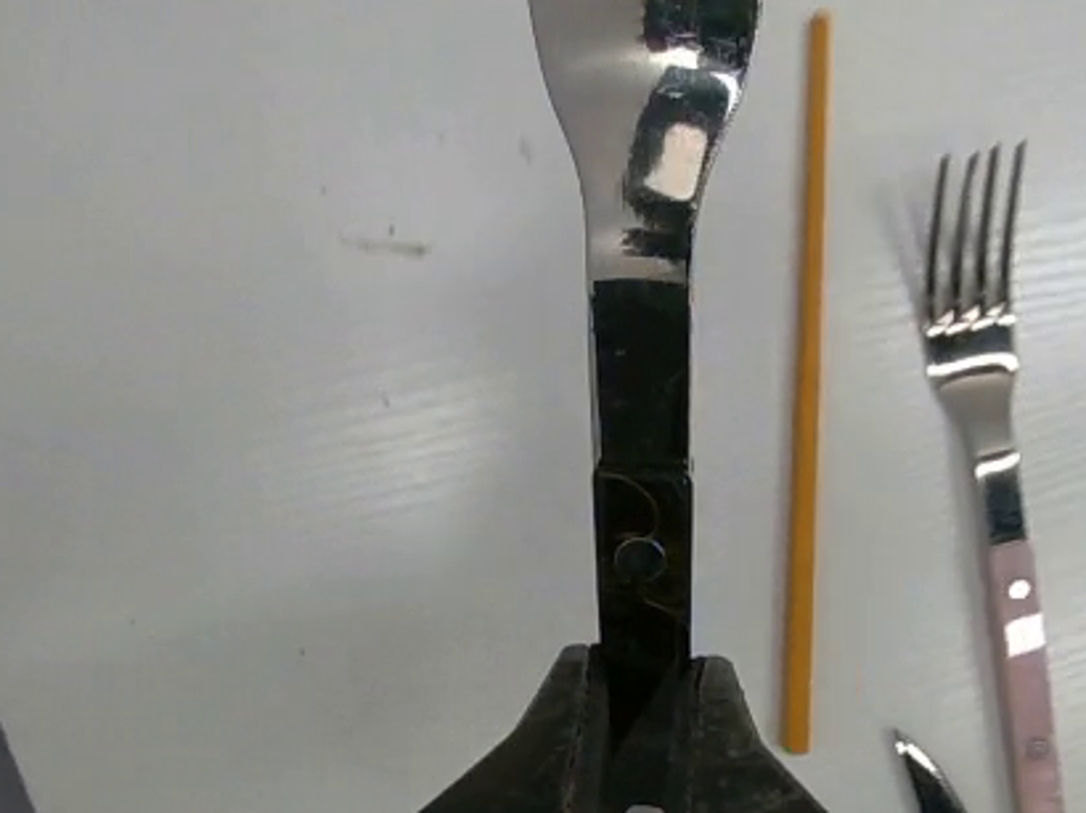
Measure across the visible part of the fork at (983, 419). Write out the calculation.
True size ≈ 15.7 cm
Endpoints: (968, 163), (1004, 747)
Apparent size = sqrt((1004 - 968)^2 + (747 - 163)^2) = 585 px
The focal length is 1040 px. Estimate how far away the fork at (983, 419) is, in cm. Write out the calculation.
Depth = focal length * true size / apparent size = 1040 * 15.7 / 585 = 27.9 cm
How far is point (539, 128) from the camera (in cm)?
24.7
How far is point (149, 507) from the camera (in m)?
0.25
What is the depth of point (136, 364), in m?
0.24
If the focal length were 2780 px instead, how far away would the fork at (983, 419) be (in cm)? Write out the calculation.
Depth = focal length * true size / apparent size = 2780 * 15.7 / 585 = 74.6 cm
